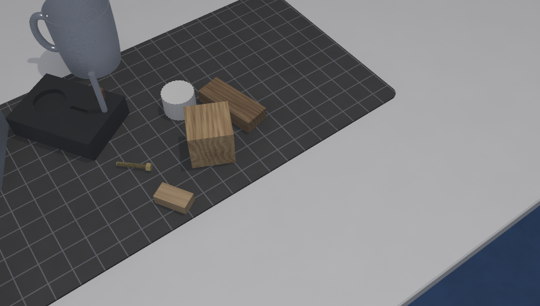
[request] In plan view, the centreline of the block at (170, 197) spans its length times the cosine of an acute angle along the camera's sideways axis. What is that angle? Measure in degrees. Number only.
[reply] 23
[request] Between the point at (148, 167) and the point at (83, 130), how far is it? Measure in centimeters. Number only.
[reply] 9
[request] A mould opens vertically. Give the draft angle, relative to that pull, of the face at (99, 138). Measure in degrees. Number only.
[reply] 0
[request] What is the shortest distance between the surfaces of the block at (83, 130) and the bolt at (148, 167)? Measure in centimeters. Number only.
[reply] 3
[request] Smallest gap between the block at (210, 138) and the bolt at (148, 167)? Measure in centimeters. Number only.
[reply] 5
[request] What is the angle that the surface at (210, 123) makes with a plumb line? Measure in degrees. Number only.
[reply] 90
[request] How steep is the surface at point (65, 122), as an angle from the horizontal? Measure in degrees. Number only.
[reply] 0
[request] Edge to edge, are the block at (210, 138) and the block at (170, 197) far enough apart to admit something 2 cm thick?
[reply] Yes.
